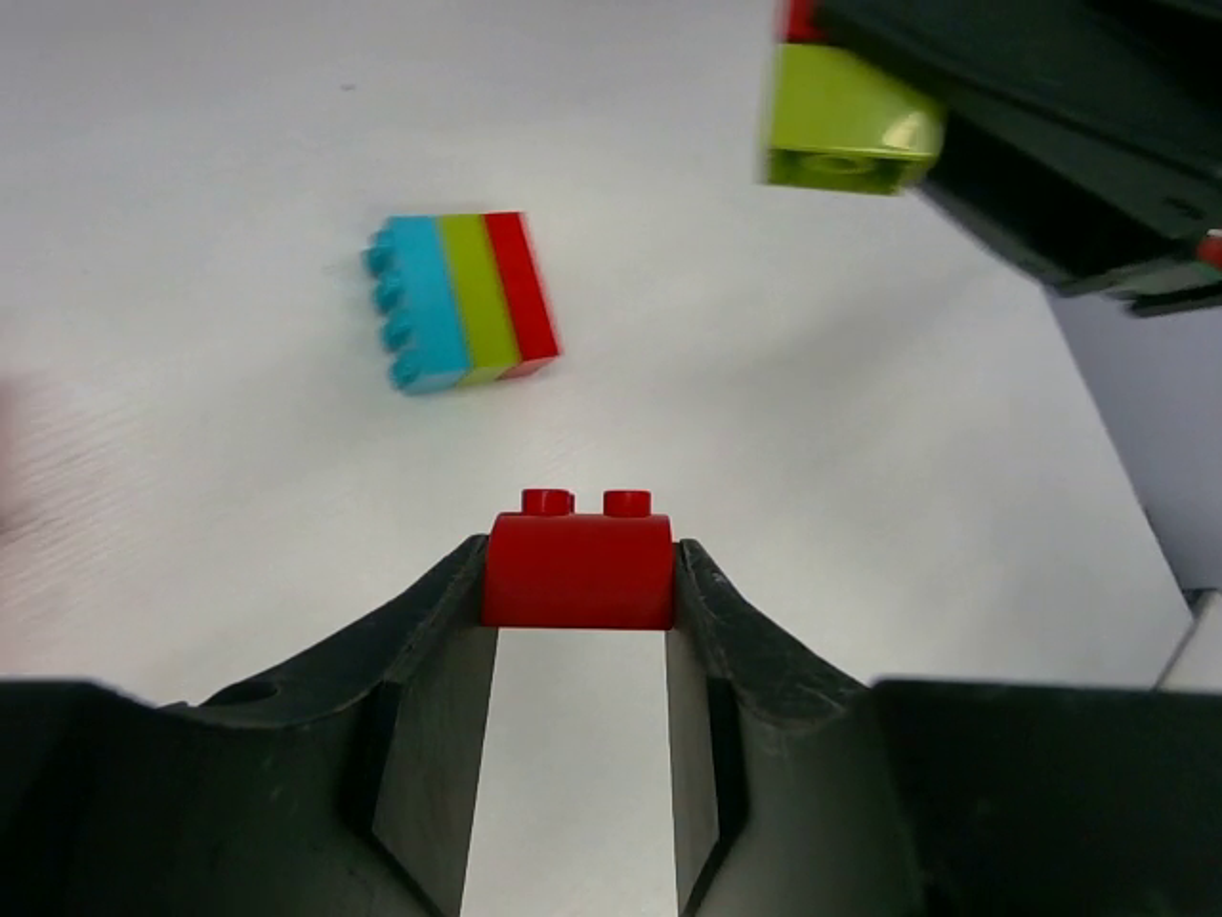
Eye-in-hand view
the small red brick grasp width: 20 millimetres
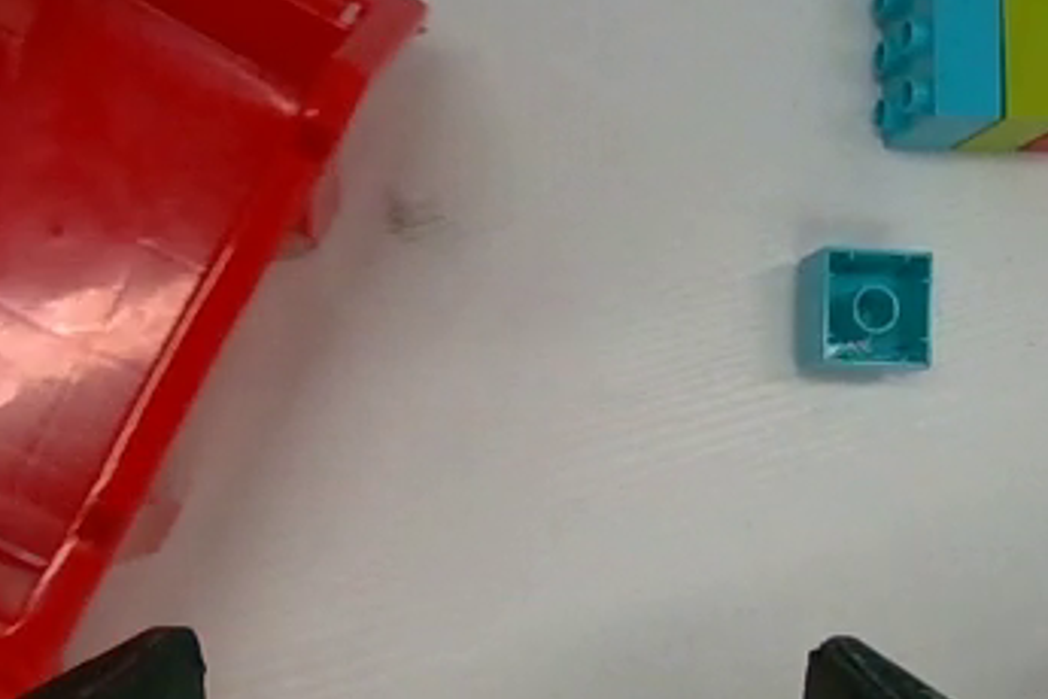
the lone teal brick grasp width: 36 millimetres
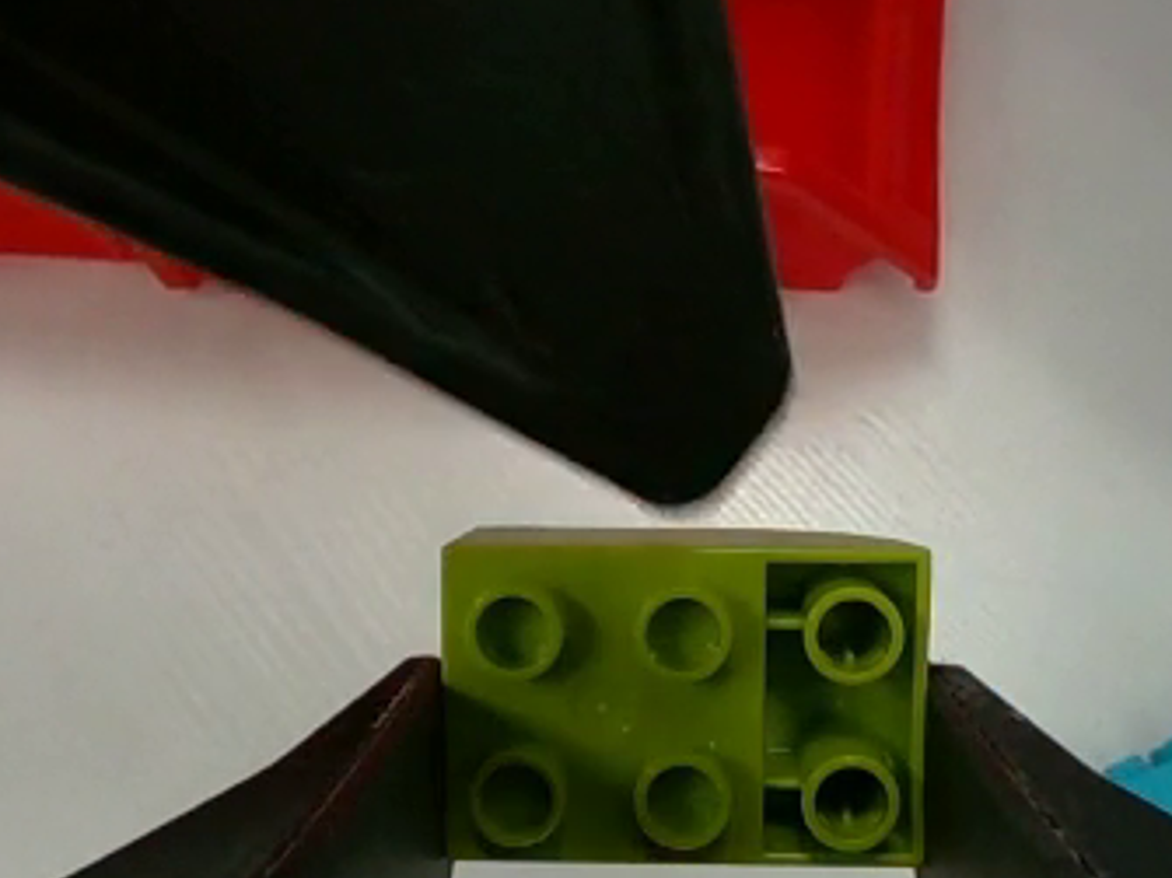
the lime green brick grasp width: 31 millimetres
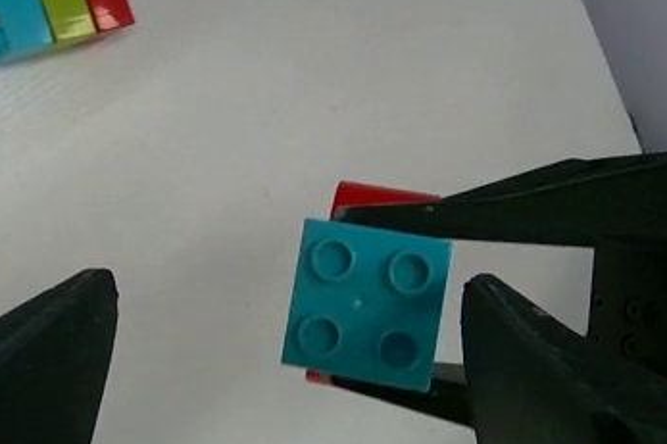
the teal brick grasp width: 31 millimetres
